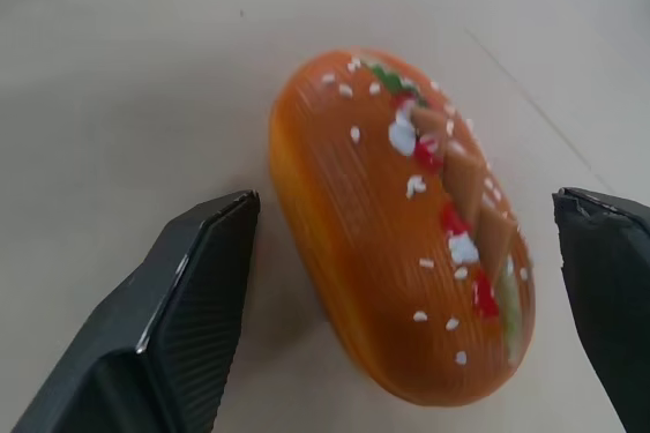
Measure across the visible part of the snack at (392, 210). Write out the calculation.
True span ≈ 7.6 cm
Edge pixels: (318, 55), (482, 396)
Apparent span = √((482 - 318)² + (396 - 55)²) = 378 px
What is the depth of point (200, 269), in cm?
6.9
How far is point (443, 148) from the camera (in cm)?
8.9
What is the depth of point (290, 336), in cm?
9.2
